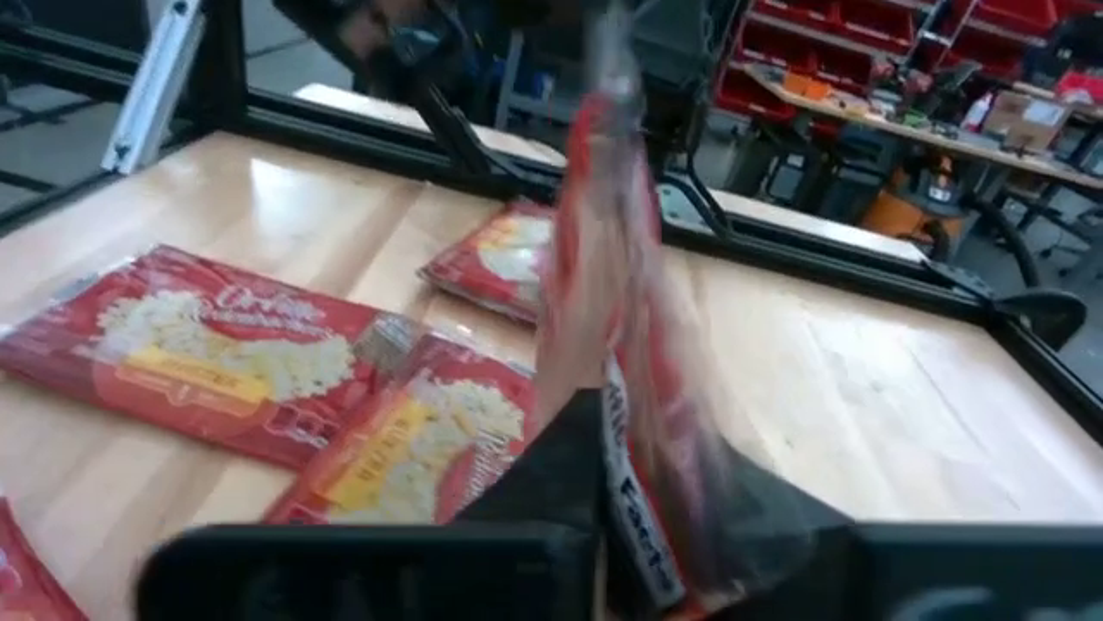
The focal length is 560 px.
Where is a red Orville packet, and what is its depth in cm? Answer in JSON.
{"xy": [238, 359], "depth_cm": 25.1}
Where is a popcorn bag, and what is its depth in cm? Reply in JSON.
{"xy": [710, 540], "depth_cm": 6.1}
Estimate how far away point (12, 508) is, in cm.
19.1
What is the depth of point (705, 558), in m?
0.06
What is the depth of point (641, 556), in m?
0.07
